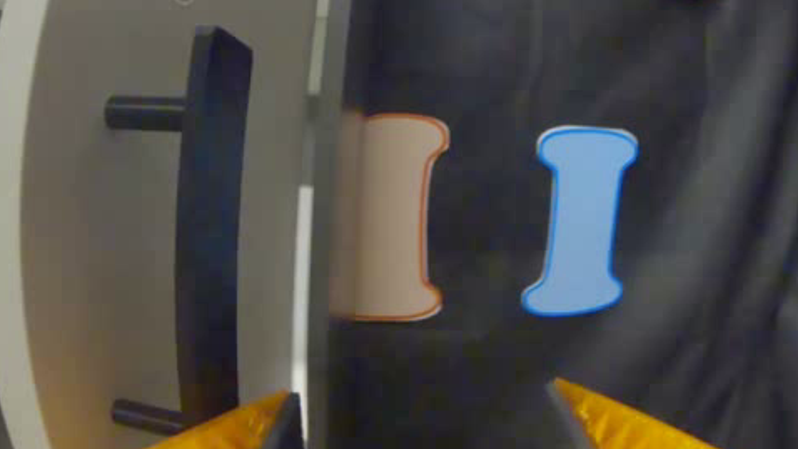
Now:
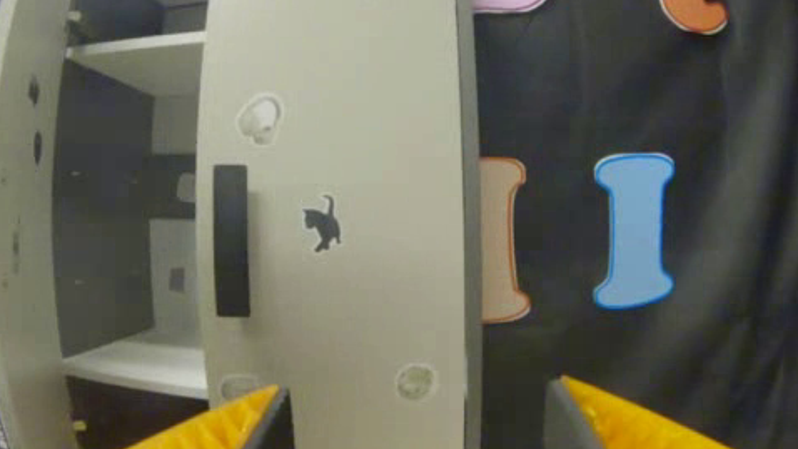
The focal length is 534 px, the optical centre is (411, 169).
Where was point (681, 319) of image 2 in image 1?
[627, 335]
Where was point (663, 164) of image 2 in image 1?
[624, 144]
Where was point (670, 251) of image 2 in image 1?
[622, 251]
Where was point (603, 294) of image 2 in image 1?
[534, 297]
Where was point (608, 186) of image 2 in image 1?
[553, 164]
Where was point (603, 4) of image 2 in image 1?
out of view
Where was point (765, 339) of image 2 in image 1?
[721, 363]
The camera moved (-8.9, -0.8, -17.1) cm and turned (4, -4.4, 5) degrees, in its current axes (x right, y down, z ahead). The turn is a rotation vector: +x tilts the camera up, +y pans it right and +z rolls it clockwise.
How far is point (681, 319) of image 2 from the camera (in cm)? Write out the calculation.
Match in image 1: (627, 335)
Lens distortion: too large to triangulate
Depth ≈ 87.4 cm
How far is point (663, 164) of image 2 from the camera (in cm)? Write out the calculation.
Match in image 1: (624, 144)
Lens distortion: too large to triangulate
Depth ≈ 89.0 cm
